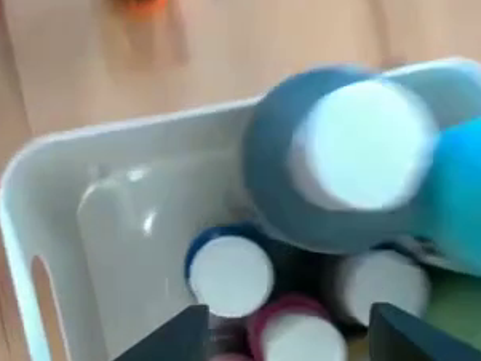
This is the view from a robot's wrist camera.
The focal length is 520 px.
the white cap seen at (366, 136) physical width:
0.028 metres.
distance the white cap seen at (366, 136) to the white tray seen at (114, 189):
0.182 metres.
